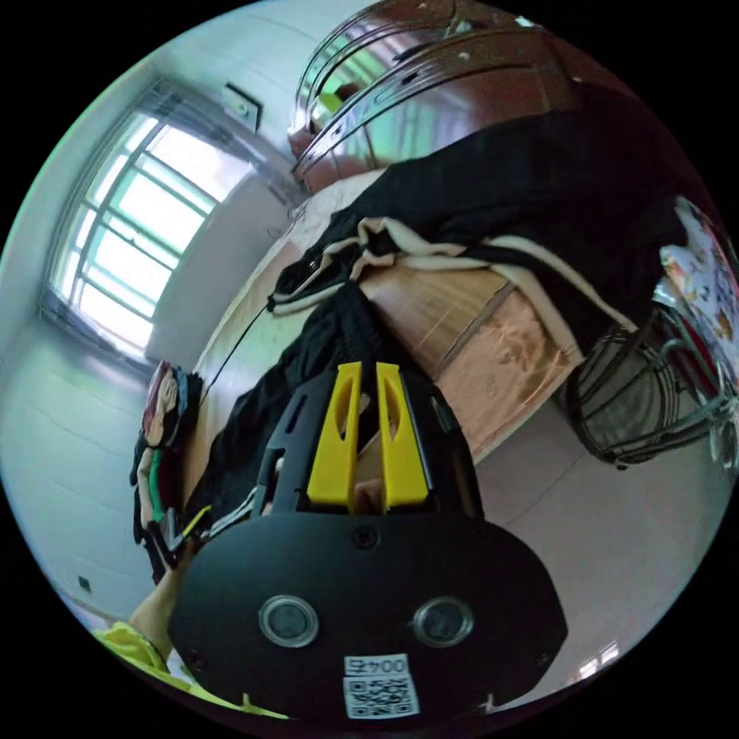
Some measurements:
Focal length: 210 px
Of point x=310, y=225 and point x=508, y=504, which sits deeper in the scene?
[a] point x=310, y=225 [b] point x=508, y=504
[a] point x=310, y=225
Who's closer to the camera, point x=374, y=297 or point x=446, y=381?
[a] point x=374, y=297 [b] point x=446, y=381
[b] point x=446, y=381
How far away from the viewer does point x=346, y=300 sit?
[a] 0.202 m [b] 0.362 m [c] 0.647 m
[b] 0.362 m
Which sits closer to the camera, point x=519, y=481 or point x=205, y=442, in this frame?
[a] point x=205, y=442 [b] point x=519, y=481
[b] point x=519, y=481
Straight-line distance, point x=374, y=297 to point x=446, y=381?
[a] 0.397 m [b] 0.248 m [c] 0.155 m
[b] 0.248 m
